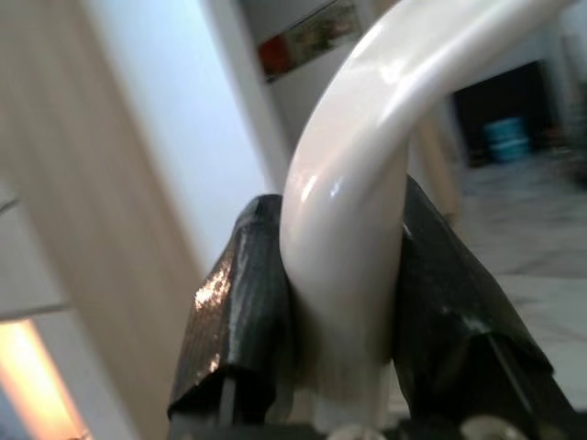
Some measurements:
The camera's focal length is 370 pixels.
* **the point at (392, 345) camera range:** 6.5 centimeters
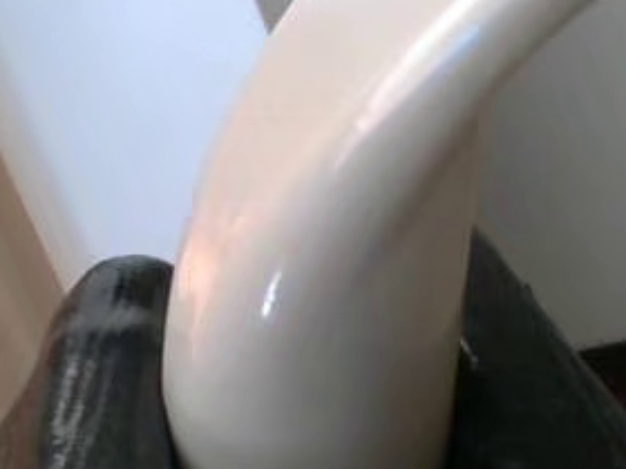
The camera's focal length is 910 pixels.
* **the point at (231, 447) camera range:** 6.0 centimeters
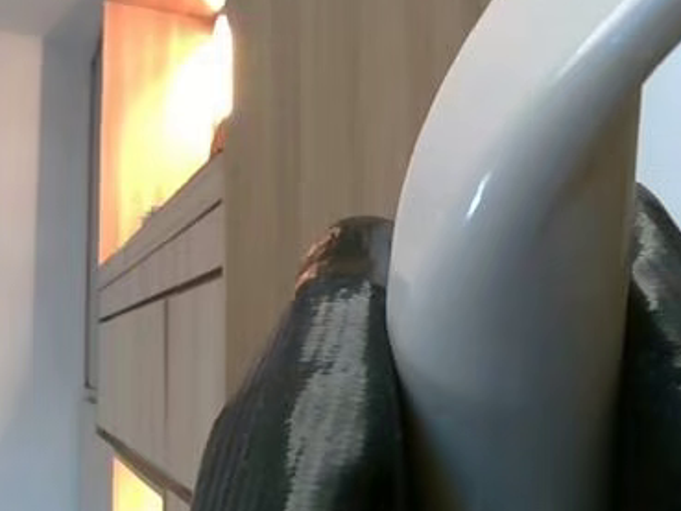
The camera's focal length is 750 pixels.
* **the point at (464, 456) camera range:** 6.2 centimeters
